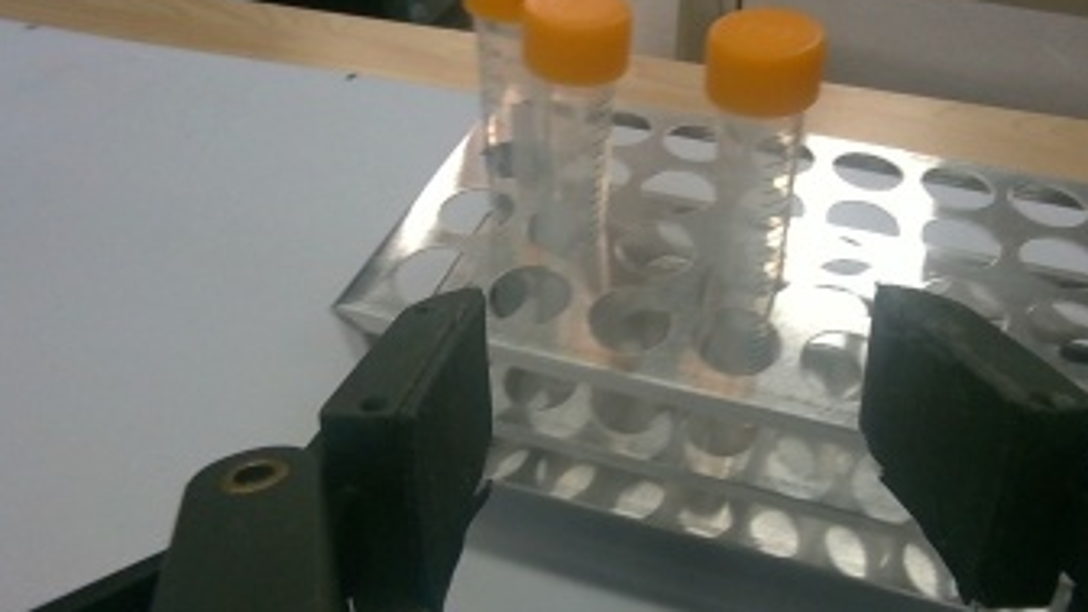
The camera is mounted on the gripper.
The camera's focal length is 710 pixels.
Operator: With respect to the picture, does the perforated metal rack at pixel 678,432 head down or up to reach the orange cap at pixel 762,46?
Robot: Up
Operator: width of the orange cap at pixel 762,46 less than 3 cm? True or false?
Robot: True
